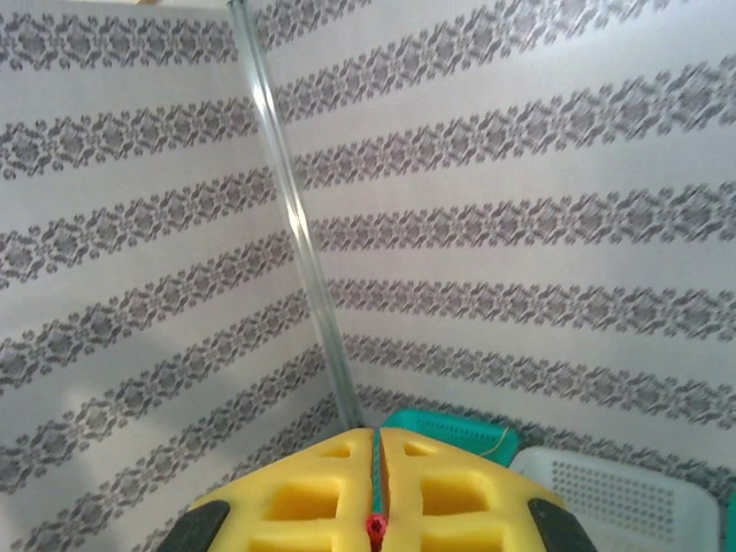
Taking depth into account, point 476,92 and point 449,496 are 67.7cm apart.
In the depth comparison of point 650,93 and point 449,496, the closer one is point 449,496.
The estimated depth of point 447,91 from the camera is 68.1cm.
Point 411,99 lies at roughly 72.4cm from the camera.
